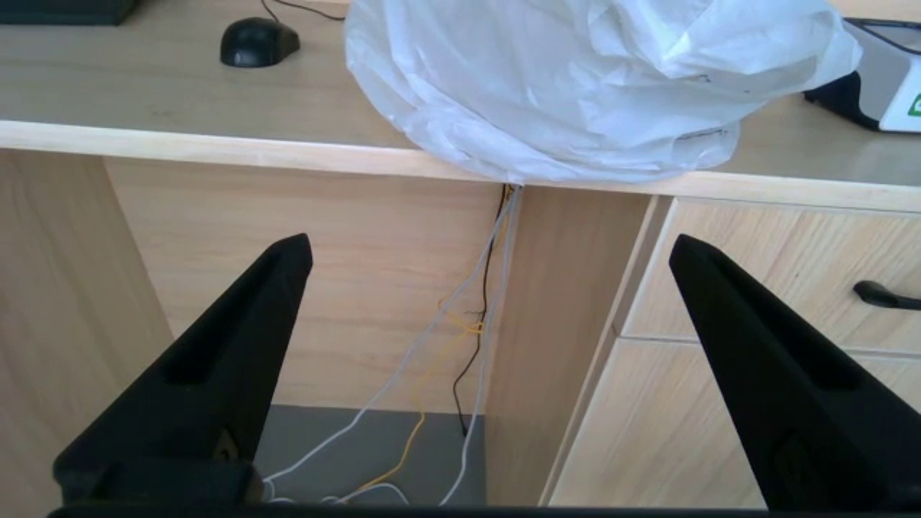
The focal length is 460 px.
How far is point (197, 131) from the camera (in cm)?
27.7
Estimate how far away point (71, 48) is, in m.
0.390
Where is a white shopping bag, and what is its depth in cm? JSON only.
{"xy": [605, 72], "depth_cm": 21.0}
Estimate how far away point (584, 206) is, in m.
0.466
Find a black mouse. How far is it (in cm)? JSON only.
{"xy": [259, 41], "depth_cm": 39.3}
